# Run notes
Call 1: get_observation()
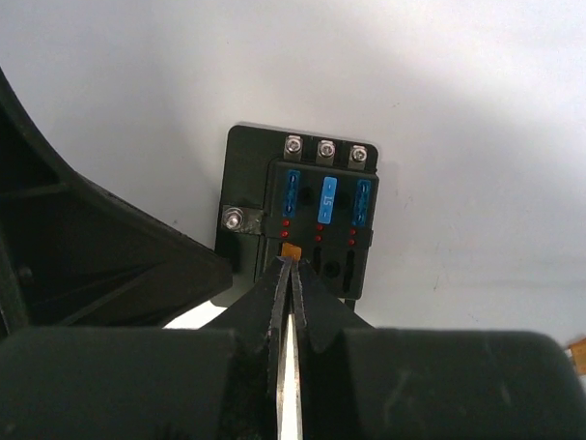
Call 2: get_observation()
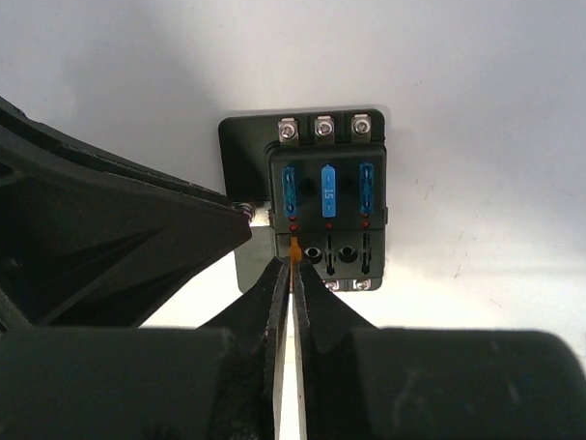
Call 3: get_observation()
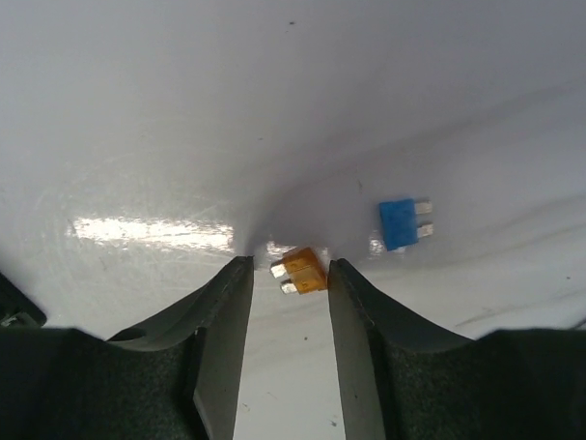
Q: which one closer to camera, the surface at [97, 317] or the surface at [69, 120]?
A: The surface at [97, 317] and the surface at [69, 120] differ in depth, and the closer of them is the surface at [69, 120].
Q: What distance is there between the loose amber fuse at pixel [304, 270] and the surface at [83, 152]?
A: A straight line from the loose amber fuse at pixel [304, 270] to the surface at [83, 152] would be 90 millimeters long.
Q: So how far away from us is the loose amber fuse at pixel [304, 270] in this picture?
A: Along the camera's viewing axis, the loose amber fuse at pixel [304, 270] is 144 millimeters out.
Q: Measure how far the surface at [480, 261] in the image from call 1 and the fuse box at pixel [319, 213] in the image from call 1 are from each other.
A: A straight line from the surface at [480, 261] in the image from call 1 to the fuse box at pixel [319, 213] in the image from call 1 would be 91 millimeters long.
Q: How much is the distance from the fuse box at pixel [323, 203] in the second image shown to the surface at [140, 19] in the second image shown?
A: The distance of the fuse box at pixel [323, 203] in the second image shown from the surface at [140, 19] in the second image shown is about 107 millimeters.
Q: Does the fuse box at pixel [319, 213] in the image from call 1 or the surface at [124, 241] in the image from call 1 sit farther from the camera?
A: Of the fuse box at pixel [319, 213] in the image from call 1 and the surface at [124, 241] in the image from call 1, the camera is farther from the fuse box at pixel [319, 213] in the image from call 1.
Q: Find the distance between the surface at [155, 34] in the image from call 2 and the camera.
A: Seen from the camera, the surface at [155, 34] in the image from call 2 lies at a depth of 158 millimeters.
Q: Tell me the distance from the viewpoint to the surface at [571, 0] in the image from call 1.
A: Measured from the camera, the surface at [571, 0] in the image from call 1 is 178 millimeters away.
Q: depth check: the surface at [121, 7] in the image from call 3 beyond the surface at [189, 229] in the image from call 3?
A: No.
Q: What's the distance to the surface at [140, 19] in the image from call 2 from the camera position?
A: The surface at [140, 19] in the image from call 2 is at a depth of 157 millimeters.
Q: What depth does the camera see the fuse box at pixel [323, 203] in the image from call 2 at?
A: The fuse box at pixel [323, 203] in the image from call 2 is at a depth of 157 millimeters.
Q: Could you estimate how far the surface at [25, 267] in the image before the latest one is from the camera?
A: The range from the camera to the surface at [25, 267] in the image before the latest one is 103 millimeters.
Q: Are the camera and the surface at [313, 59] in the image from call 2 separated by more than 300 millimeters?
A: No.
